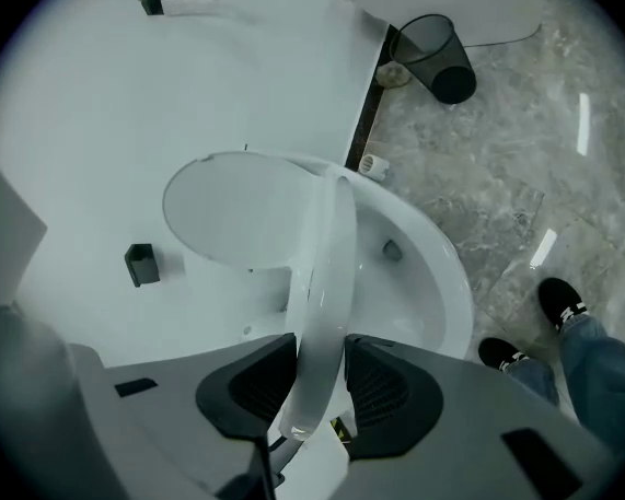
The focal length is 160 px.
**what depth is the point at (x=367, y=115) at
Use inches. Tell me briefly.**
Looks like 27.0 inches.

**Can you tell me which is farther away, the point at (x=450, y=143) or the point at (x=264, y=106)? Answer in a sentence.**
The point at (x=264, y=106) is deeper.

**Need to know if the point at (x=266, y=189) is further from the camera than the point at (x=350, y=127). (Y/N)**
N

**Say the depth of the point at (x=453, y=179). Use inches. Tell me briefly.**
Approximately 16.9 inches.

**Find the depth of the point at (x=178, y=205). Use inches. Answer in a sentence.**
The camera is 15.0 inches from the point at (x=178, y=205).

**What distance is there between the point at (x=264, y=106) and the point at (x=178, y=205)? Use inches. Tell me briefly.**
19.4 inches or so.

